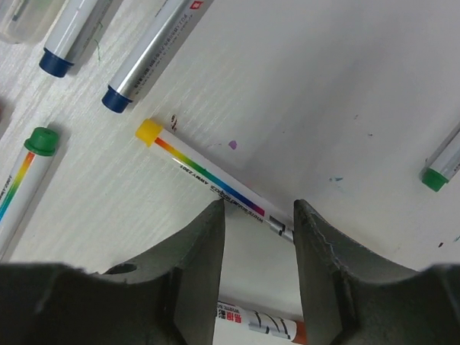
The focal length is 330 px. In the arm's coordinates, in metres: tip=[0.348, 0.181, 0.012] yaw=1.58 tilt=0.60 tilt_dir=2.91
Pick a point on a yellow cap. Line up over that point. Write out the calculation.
Yellow cap: pixel (150, 129)
Spot straight below the gripper: (257, 205)
Error right in the image ≈ -0.044 m
Error up in the image ≈ 0.036 m
Image right, in the arm's axes = (cos(yaw), sin(yaw)) = (cos(1.58), sin(1.58)) = (-0.009, 1.000)
Image up, in the arm's axes = (-sin(yaw), cos(yaw)) = (-1.000, -0.009)
Move = error right · image right + error up · image up = -0.044 · (-0.009, 1.000) + 0.036 · (-1.000, -0.009) = (-0.036, -0.044) m
Goal = tip + move = (0.348, 0.181) + (-0.036, -0.044) = (0.312, 0.137) m
Length of the move = √((-0.036)² + (-0.044)²) = 0.057 m
Lined up before the move (within 0.02 m)? 0.057 ≥ 0.02, so no
